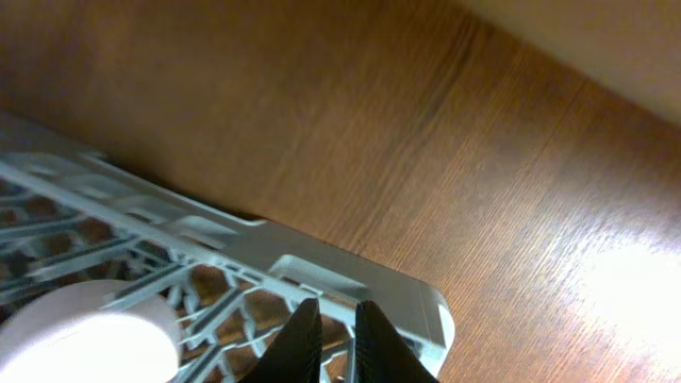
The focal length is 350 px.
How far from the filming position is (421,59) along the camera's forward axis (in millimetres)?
267

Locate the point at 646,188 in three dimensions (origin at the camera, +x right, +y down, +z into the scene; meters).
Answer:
(0.236, -0.001, 0.261)

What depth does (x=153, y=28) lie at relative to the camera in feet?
0.91

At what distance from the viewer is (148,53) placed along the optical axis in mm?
280

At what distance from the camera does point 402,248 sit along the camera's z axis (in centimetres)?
27.8

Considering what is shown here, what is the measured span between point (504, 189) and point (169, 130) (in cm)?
27.4

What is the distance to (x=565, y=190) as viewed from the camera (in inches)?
10.44

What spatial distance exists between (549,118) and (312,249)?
20.8cm

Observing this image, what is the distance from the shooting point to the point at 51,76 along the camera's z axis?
286 mm

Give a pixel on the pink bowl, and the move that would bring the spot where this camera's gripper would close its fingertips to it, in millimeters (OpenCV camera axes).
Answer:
(86, 335), offset (-135, 44, 90)

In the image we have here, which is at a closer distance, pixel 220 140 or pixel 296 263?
pixel 296 263

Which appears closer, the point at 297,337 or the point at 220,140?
the point at 297,337

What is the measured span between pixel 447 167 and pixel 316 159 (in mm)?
104

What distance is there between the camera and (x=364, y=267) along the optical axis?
26.0 centimetres

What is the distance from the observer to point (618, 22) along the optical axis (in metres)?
0.25

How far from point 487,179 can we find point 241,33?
22.9 centimetres

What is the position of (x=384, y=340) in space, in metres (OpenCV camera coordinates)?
(0.009, 0.030, 0.068)
